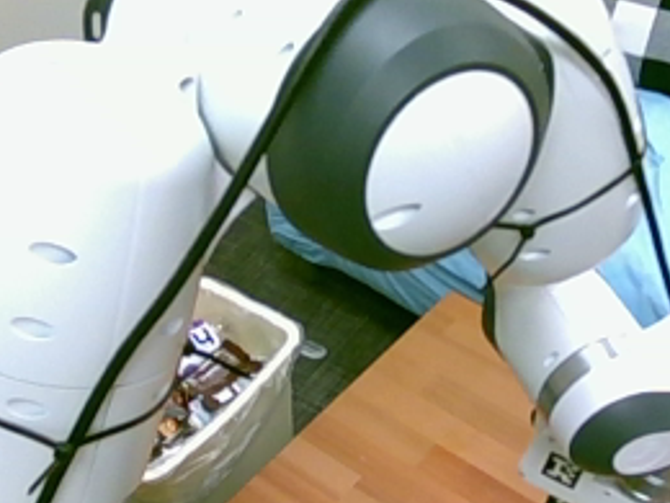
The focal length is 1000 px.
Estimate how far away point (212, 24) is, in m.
0.367
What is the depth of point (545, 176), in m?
0.461
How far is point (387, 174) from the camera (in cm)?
33.3
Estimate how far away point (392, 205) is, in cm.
34.1
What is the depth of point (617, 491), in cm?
83.0
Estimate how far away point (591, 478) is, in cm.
83.5
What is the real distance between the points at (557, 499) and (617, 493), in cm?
6.2
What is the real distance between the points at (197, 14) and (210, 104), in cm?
3.4
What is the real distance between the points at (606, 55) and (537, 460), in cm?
46.4
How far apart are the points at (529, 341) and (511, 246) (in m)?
0.228
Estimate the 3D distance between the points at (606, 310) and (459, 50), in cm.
41.4
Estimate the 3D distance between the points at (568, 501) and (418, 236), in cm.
56.3
